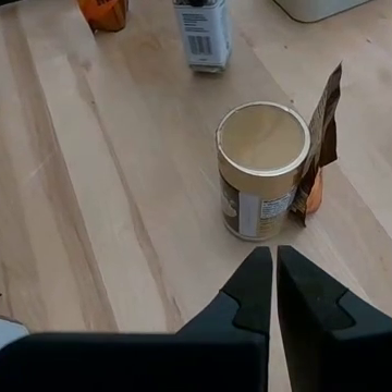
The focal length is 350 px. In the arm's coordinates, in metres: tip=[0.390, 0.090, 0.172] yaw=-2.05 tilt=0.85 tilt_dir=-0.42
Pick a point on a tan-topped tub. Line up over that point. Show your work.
Tan-topped tub: at (263, 169)
Spot straight below the gripper: (267, 333)
Gap right in the image ≈ 0.000 m
Gap up in the image ≈ 0.079 m
Image right, in the arm's axes = (cos(yaw), sin(yaw)) = (cos(-2.05), sin(-2.05)) = (-0.461, -0.887)
Image up, in the arm's axes = (-sin(yaw), cos(yaw)) = (0.887, -0.461)
Move = gap right × image right + gap up × image up = 0.000 × (-0.461, -0.887) + 0.079 × (0.887, -0.461) = (0.070, -0.036) m
Target = tip + move = (0.390, 0.090) + (0.070, -0.036) = (0.460, 0.054) m
Length of the move = √(0.070² + (-0.036)²) = 0.079 m
Lined up to begin with (within 0.02 m)? 0.079 ≥ 0.02, so no
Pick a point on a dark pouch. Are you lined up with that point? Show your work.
Dark pouch: at (321, 125)
Spot straight below the gripper: (267, 333)
Gap right in the image ≈ 0.040 m
Gap up in the image ≈ 0.119 m
Image right, in the arm's axes = (cos(yaw), sin(yaw)) = (cos(-2.05), sin(-2.05)) = (-0.461, -0.887)
Image up, in the arm's axes = (-sin(yaw), cos(yaw)) = (0.887, -0.461)
Move = gap right × image right + gap up × image up = 0.040 × (-0.461, -0.887) + 0.119 × (0.887, -0.461) = (0.087, -0.090) m
Target = tip + move = (0.390, 0.090) + (0.087, -0.090) = (0.477, 0.000) m
Length of the move = √(0.087² + (-0.090)²) = 0.125 m
Lined up (within 0.02 m)? 0.125 ≥ 0.02, so no
